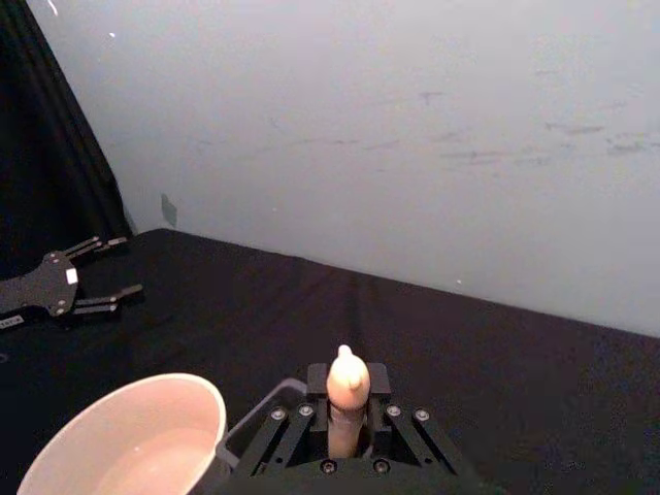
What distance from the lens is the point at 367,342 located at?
1.378 ft

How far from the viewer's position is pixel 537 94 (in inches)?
12.97

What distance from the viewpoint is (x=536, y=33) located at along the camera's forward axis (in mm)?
311

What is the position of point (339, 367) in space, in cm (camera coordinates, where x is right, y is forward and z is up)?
(0.4, 14.4, -4.2)

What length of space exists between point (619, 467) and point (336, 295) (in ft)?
1.03

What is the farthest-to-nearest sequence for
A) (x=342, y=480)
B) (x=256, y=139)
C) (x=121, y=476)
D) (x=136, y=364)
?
(x=256, y=139)
(x=136, y=364)
(x=121, y=476)
(x=342, y=480)

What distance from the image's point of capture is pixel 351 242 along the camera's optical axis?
55.0 centimetres

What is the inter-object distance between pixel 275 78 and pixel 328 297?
27.8cm

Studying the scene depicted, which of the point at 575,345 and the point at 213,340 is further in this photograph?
the point at 213,340

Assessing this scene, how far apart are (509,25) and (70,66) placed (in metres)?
0.86

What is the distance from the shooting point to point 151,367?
1.491 feet

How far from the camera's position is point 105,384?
0.45 meters

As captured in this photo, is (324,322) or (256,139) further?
(256,139)

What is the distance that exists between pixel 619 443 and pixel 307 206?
0.42 meters

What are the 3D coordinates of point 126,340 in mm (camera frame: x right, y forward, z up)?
(-256, 514, -118)

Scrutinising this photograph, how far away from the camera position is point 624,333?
35.8 cm

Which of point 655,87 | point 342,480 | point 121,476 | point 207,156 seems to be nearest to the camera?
point 342,480

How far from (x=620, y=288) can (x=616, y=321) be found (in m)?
0.04

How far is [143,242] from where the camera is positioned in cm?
84.4

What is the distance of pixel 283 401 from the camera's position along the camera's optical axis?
0.20 metres

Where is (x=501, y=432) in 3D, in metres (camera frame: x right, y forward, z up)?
(0.131, 0.303, -0.139)

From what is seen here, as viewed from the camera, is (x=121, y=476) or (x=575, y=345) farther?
(x=575, y=345)

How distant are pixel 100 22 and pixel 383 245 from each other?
61.5 centimetres
